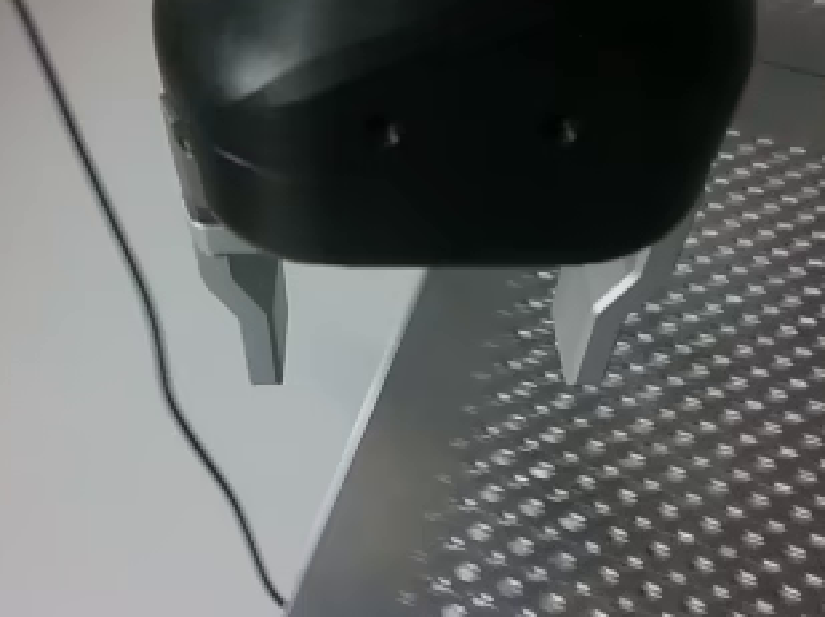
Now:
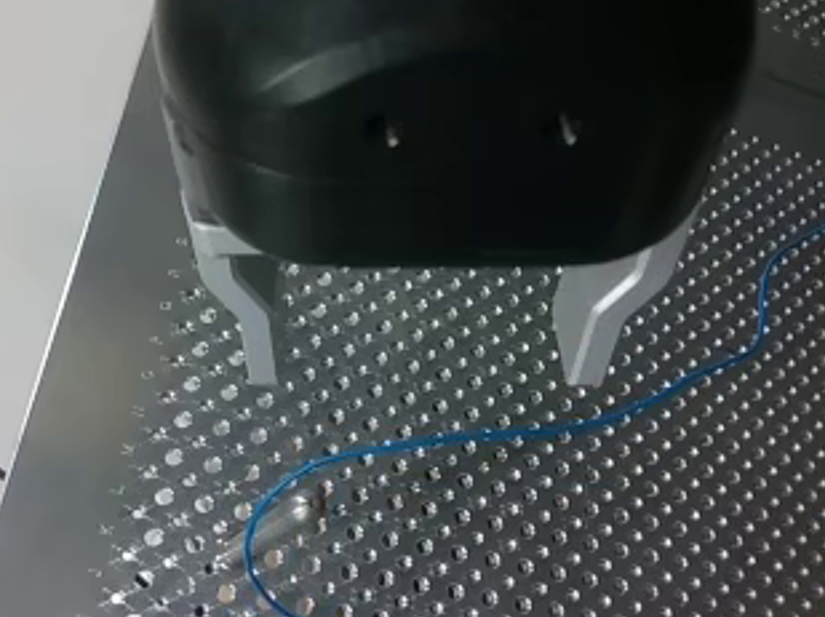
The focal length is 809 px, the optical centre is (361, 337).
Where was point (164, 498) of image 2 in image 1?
[452, 614]
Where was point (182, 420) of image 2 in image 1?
[478, 532]
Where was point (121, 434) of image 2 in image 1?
[414, 544]
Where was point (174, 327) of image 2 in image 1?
[477, 432]
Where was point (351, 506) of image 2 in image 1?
out of view
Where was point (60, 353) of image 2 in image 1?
[360, 449]
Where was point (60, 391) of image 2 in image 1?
[357, 487]
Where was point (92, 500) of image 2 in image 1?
[378, 609]
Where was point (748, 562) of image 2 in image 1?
out of view
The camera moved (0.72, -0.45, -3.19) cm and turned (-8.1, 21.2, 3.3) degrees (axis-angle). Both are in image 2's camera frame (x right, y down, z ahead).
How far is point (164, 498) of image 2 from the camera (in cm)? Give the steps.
In image 1: (452, 614)
Lens distortion: small
Corrected for the turn = (452, 614) rotated by (8.1, -21.2, -3.3) degrees = (162, 498)
Shift in x = 162 - 164 = -2 px, too small to triangulate
Estimated depth: about 40.5 cm
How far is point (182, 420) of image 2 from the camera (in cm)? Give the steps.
In image 1: (478, 532)
Lens distortion: small
Corrected for the turn = (478, 532) rotated by (8.1, -21.2, -3.3) degrees = (183, 417)
Shift in y = 417 - 420 = -3 px, too small to triangulate
Estimated depth: about 42.2 cm
